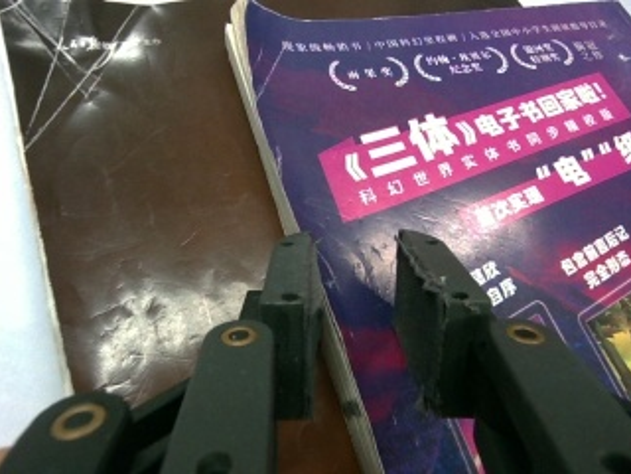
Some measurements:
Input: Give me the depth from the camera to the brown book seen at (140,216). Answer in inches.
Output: 4.7 in
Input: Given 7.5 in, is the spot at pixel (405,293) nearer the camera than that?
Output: yes
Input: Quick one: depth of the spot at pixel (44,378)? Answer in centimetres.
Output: 10.1 cm
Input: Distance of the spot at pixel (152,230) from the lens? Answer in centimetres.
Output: 11.8 cm
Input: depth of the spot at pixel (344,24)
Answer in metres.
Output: 0.157 m
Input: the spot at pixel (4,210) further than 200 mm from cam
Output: no
